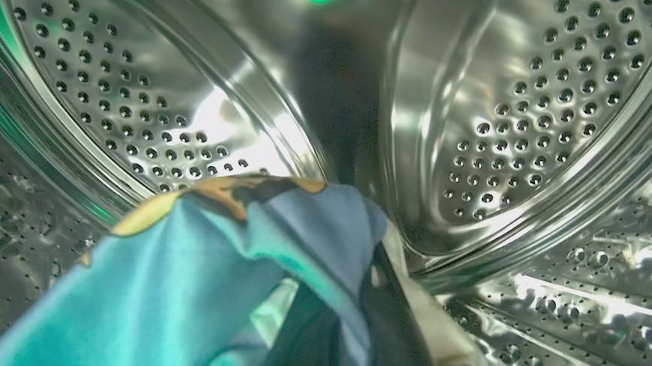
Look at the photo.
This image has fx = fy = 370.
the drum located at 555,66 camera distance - 24.1 cm.
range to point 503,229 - 31.2 cm.
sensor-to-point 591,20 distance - 22.5 cm.
